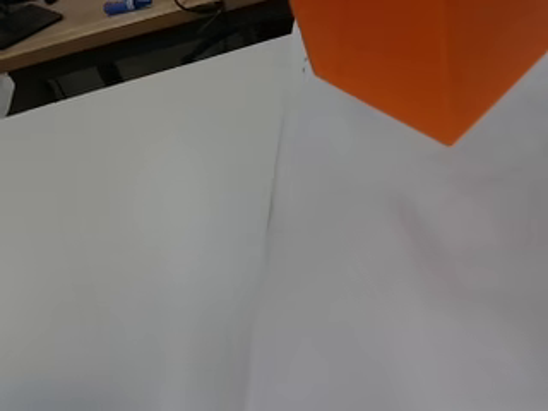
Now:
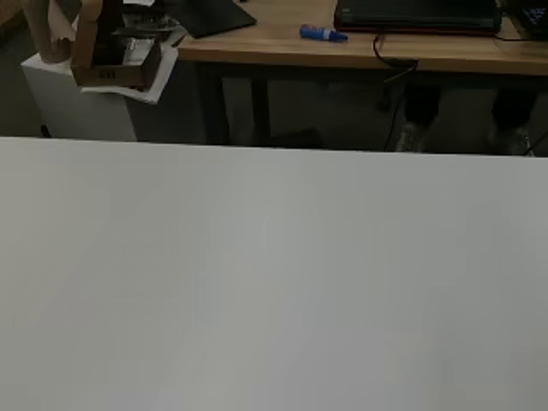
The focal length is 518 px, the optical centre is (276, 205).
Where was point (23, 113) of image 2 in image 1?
out of view
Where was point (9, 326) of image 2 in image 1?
out of view
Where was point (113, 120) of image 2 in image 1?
out of view
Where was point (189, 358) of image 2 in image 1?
out of view
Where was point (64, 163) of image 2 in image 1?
out of view
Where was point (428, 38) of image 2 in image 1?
out of view
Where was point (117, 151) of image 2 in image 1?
out of view
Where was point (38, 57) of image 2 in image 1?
out of view
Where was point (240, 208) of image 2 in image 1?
out of view
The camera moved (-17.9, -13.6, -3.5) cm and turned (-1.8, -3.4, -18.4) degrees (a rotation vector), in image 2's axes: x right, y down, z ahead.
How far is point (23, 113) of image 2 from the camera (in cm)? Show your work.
Match in image 1: out of view, so can't triangulate
Depth by eye ≈ 168.0 cm
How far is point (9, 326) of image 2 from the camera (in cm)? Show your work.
Match in image 1: out of view, so can't triangulate
Depth by eye ≈ 47.6 cm
